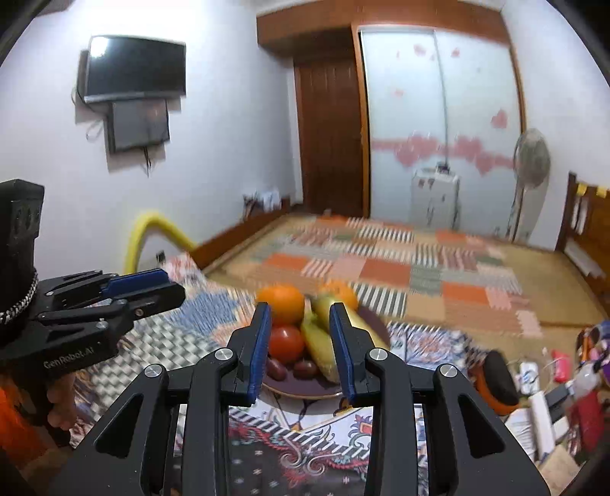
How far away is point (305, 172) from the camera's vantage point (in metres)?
2.84

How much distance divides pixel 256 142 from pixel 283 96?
89.7 centimetres

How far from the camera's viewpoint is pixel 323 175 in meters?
2.74

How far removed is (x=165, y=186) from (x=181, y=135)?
381mm

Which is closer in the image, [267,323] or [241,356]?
[241,356]

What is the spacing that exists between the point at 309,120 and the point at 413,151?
4.509ft

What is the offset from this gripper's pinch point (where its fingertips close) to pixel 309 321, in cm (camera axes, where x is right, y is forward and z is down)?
(1.3, 16.1, 4.9)

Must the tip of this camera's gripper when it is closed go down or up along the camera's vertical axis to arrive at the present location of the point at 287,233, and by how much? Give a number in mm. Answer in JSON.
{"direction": "up", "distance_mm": 140}

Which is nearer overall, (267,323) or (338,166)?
(267,323)

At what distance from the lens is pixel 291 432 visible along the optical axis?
0.19 m

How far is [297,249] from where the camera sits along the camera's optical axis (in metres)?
1.05

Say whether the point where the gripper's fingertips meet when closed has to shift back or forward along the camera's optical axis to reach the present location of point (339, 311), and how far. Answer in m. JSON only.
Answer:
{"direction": "back", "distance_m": 0.020}

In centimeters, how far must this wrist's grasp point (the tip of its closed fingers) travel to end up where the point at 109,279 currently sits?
15.1

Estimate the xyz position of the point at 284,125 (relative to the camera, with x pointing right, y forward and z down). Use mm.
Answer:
(-158, 2514, -1515)

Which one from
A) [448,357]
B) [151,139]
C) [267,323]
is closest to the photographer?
[267,323]

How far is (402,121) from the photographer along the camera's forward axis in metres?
1.64

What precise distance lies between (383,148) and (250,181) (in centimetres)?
125.1

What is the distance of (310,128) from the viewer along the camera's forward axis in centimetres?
255.9

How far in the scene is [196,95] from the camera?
1322mm

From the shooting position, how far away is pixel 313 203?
296.5 centimetres

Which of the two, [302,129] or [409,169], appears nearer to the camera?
[409,169]

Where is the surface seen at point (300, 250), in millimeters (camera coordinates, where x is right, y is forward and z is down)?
(10, 1036, -13)

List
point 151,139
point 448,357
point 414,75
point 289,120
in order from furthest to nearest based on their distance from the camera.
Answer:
point 289,120 > point 414,75 > point 151,139 > point 448,357

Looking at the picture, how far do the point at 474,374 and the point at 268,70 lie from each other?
9.445 feet

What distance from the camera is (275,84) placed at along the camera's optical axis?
2184mm

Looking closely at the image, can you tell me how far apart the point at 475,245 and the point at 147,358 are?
1.33 meters

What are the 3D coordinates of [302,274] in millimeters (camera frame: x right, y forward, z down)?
(18, 857, 77)
